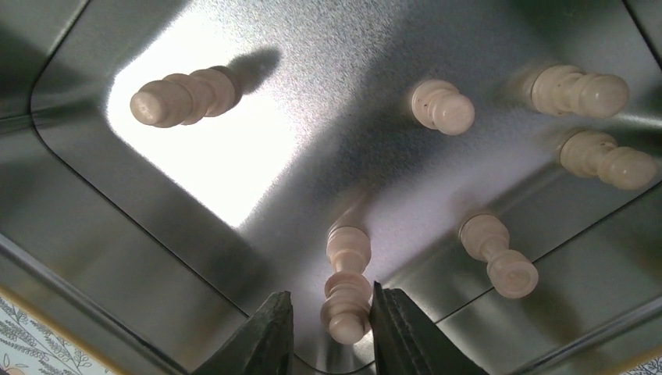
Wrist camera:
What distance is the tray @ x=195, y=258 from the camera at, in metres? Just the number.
0.146

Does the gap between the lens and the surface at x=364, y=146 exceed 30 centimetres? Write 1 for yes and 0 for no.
0

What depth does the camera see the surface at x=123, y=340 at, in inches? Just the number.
4.1

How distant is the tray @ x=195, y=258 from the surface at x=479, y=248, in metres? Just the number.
0.117

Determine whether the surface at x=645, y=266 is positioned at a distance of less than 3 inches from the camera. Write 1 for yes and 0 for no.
0

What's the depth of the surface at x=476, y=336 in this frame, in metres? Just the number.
0.131

